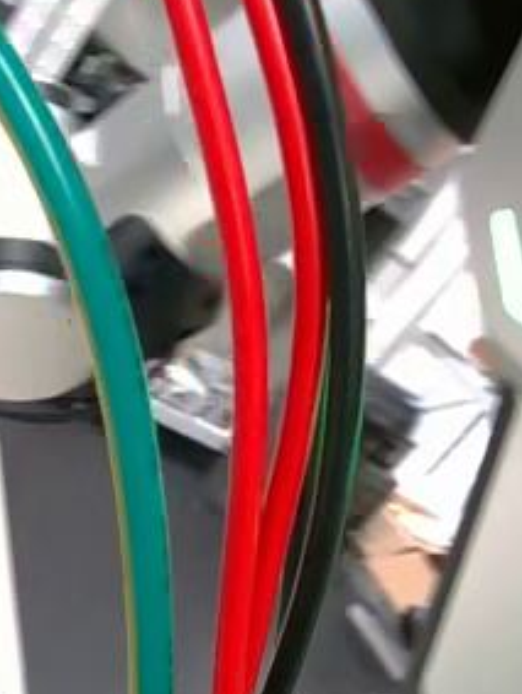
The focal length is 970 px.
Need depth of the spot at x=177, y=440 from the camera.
3.12 meters.

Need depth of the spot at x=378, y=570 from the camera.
3.43 meters.

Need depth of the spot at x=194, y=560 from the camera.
2.57 meters.

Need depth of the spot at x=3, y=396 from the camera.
0.40 meters.

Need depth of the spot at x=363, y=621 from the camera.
3.22 meters.

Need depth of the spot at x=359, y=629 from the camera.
3.20 meters.

